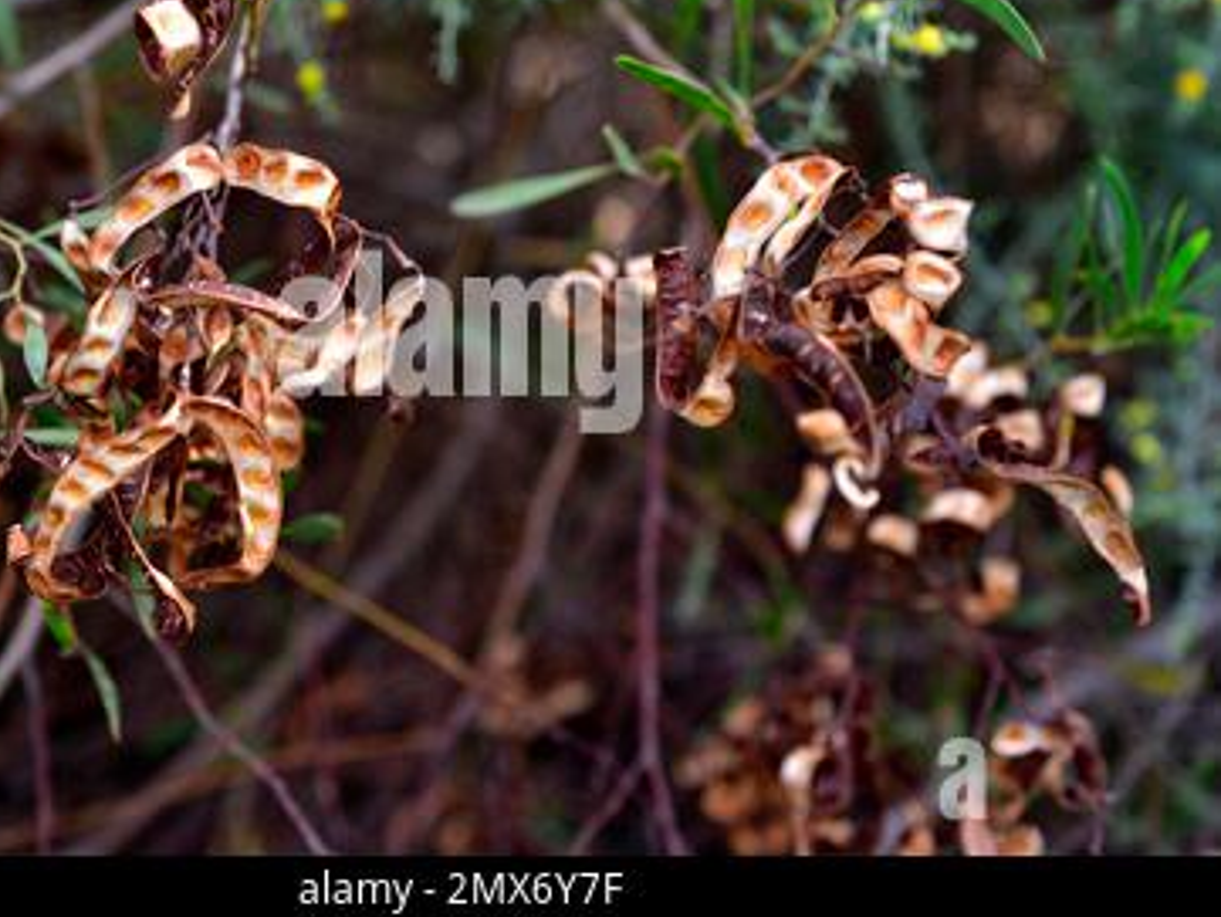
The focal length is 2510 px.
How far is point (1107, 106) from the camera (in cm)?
67.1
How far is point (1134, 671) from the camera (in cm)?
66.8
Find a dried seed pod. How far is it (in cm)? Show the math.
Pixel: (1080, 509)
Opposite edges: (982, 428), (1151, 607)
Size in the image = √((1151 − 982)² + (607 − 428)²) = 246 px
Real size ≈ 4.6 cm
Distance from the camera = focal length × real size / size in the image = 2510 × 4.6 / 246 = 46.9 cm
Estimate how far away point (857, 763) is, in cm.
55.1
